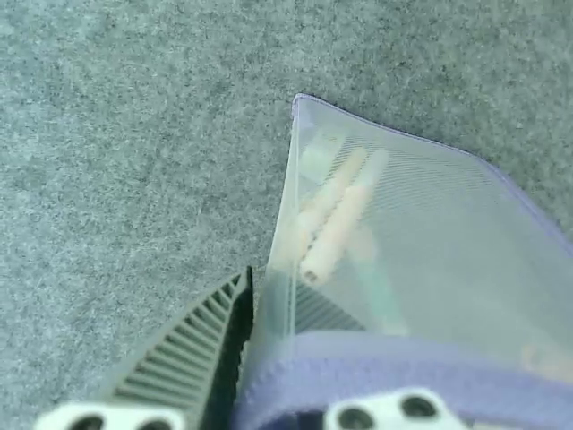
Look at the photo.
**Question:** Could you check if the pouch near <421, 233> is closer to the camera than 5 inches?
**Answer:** no

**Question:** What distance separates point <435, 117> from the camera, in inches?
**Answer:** 10.5 inches

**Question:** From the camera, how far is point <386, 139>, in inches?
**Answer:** 9.7 inches

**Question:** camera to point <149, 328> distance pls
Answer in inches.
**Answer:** 9.9 inches

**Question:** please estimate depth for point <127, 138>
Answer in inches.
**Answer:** 9.4 inches

